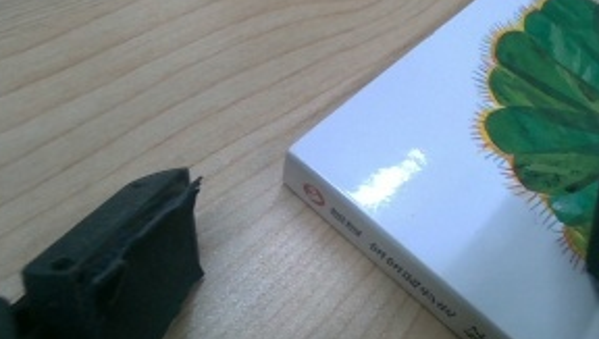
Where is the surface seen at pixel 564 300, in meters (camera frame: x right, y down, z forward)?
(0.056, 0.028, 0.090)

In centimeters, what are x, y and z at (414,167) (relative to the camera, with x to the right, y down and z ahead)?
(2.7, 0.0, 10.3)

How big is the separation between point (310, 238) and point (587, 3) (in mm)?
125

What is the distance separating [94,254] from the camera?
0.06 metres

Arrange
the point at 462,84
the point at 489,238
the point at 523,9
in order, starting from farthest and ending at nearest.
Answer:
the point at 523,9 > the point at 462,84 > the point at 489,238

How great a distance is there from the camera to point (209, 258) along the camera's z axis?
0.10m

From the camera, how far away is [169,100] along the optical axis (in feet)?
0.41

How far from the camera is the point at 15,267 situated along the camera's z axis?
0.10 meters

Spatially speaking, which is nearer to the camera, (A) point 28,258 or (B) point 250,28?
(A) point 28,258

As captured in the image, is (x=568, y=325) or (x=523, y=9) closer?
(x=568, y=325)

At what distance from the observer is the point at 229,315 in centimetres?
9.9

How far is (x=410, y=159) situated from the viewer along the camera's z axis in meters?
0.10

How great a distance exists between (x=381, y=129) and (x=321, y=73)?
3.6 cm

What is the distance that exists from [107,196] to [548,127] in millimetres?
112

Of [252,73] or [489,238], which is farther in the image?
[252,73]

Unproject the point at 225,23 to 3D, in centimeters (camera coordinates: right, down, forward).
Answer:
(-2.2, -4.5, 14.1)

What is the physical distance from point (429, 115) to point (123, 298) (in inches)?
3.13

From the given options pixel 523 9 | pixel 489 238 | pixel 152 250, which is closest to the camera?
pixel 152 250

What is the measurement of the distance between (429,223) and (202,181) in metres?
0.06

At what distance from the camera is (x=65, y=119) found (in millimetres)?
119

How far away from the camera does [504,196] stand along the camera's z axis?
0.10m

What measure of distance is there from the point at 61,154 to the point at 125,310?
0.06 m

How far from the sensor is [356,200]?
9.8cm
